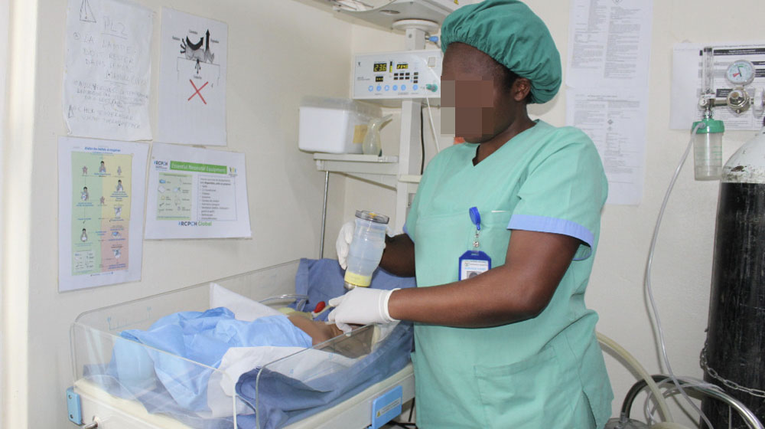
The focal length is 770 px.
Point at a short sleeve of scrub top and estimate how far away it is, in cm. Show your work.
Position in the image: (564, 193)
Edges: (551, 231), (584, 133)
Span in pixels = sqrt((584 - 551)^2 + (231 - 133)^2) = 103 px
Actual span ≈ 18.5 cm
Depth = focal length * actual span / span in pixels = 770 * 18.5 / 103 = 138.3 cm
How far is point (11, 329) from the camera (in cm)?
163.2
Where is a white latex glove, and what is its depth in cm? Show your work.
Position in the image: (360, 308)
Edges: (327, 316), (397, 289)
Span in pixels = sqrt((397 - 327)^2 + (316 - 289)^2) = 75 px
Actual span ≈ 14.4 cm
Depth = focal length * actual span / span in pixels = 770 * 14.4 / 75 = 147.8 cm
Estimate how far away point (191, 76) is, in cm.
192.5
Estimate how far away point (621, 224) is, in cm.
215.8
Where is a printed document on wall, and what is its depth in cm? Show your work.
Position in the image: (99, 211)
Edges: (95, 286), (104, 140)
Span in pixels = sqrt((104 - 95)^2 + (286 - 140)^2) = 146 px
Actual span ≈ 32.6 cm
Depth = focal length * actual span / span in pixels = 770 * 32.6 / 146 = 171.9 cm
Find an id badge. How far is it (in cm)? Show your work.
Position in the image: (473, 254)
Edges: (473, 276), (476, 207)
Span in pixels = sqrt((476 - 473)^2 + (276 - 207)^2) = 69 px
Actual span ≈ 13.1 cm
Depth = focal length * actual span / span in pixels = 770 * 13.1 / 69 = 146.2 cm
